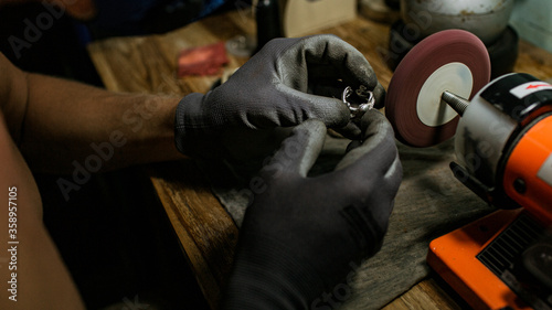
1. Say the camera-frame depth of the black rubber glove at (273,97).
The black rubber glove at (273,97) sits about 40.9 cm away.
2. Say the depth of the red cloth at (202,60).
The red cloth at (202,60) sits about 65.0 cm away.
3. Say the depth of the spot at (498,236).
The spot at (498,236) sits about 39.4 cm away.
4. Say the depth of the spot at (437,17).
The spot at (437,17) sits about 53.6 cm away.
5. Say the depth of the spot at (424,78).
The spot at (424,78) sits about 41.0 cm away.
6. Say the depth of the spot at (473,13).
The spot at (473,13) sits about 52.2 cm away.
